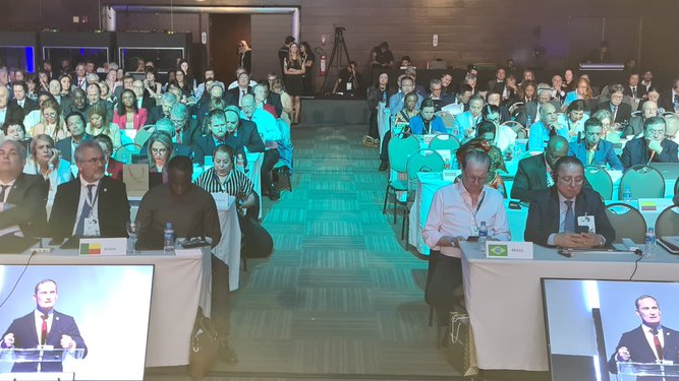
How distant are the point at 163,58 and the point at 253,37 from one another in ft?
8.98

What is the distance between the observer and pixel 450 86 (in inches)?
630

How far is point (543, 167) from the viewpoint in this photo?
6.54 m

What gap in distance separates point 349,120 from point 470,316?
11.8 metres

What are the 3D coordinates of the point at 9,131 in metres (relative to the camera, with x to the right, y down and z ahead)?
(-3.03, -0.54, 7.21)

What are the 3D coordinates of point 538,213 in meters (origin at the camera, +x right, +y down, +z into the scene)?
(1.24, 0.14, 4.98)

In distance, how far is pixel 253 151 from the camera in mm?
8076

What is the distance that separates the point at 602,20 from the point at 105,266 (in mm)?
15761

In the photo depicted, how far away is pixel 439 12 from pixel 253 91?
27.7 feet

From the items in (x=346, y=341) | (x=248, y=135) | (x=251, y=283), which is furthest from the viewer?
(x=248, y=135)

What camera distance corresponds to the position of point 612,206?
18.2 feet

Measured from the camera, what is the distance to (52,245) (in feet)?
15.1

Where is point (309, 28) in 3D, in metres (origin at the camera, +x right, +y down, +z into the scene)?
(-0.67, -3.69, 17.84)

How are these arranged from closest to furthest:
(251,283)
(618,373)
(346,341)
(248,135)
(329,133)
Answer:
1. (618,373)
2. (346,341)
3. (251,283)
4. (248,135)
5. (329,133)

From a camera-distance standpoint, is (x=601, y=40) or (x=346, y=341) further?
(x=601, y=40)

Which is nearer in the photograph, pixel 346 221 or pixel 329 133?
pixel 346 221

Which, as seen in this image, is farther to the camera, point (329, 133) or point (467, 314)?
point (329, 133)

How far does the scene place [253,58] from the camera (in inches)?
714

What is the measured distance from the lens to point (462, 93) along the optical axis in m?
10.9

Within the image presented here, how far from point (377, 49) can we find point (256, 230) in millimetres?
11328

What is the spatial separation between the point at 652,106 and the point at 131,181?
19.4 ft

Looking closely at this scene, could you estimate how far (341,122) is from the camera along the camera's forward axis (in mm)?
16136

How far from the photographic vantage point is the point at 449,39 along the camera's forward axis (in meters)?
17.8
